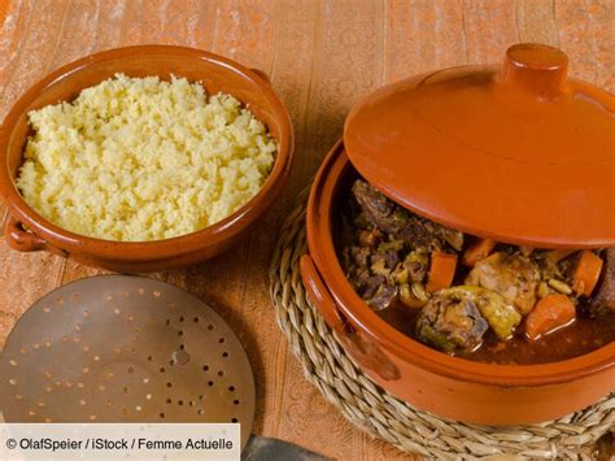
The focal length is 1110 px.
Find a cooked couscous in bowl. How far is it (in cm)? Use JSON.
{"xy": [143, 160], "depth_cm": 93.8}
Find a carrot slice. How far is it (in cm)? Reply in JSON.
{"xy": [549, 316], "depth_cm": 77.3}
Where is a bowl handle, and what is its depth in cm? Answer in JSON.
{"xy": [344, 327], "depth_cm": 78.7}
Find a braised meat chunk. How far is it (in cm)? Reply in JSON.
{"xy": [402, 221], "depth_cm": 80.5}
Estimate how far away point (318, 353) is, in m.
0.863
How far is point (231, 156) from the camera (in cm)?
94.6
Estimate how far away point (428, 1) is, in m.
1.194
